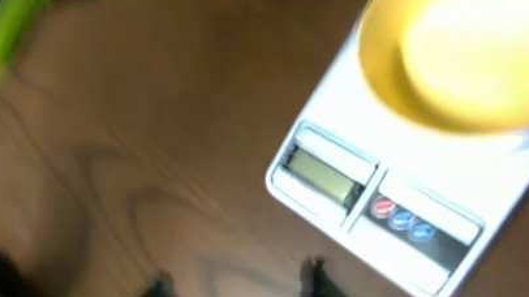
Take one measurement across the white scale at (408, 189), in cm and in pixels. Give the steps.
Actual size ≈ 15.0 cm
Opposite edges: (328, 69), (517, 200)
Apparent size = √((517 - 328)² + (200 - 69)²) = 230 px
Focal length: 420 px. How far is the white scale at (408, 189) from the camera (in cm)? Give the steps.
Distance = focal length × actual size / apparent size = 420 × 15.0 / 230 = 27.4 cm
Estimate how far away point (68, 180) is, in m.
0.466
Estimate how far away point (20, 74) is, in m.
0.554
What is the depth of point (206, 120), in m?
0.392
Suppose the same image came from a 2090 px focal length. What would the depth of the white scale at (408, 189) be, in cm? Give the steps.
Distance = focal length × actual size / apparent size = 2090 × 15.0 / 230 = 136.3 cm
